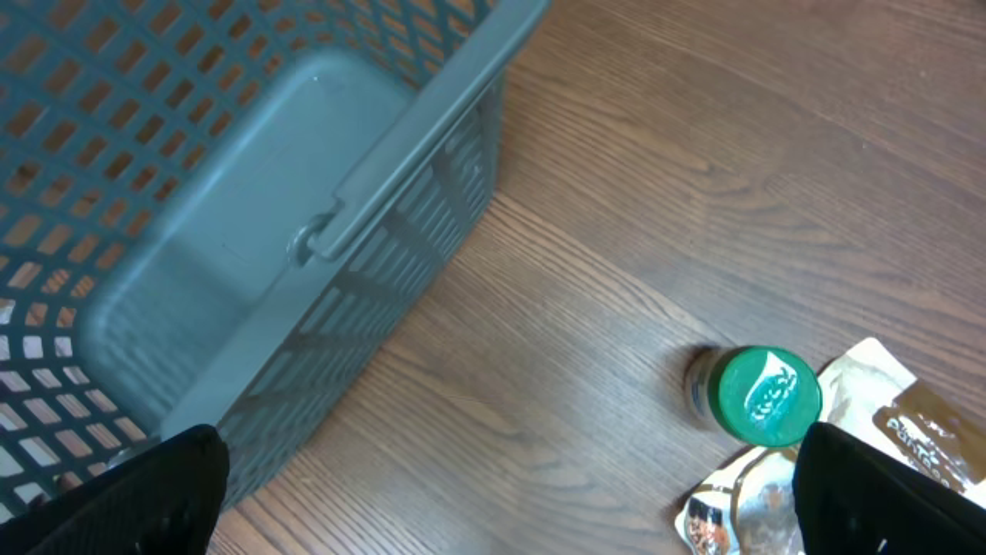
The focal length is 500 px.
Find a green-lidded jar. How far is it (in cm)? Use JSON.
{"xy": [751, 384], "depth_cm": 32.3}
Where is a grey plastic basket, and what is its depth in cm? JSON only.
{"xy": [248, 161], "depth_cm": 44.2}
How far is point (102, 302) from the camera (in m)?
0.42
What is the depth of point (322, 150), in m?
0.44
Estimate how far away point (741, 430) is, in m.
0.32
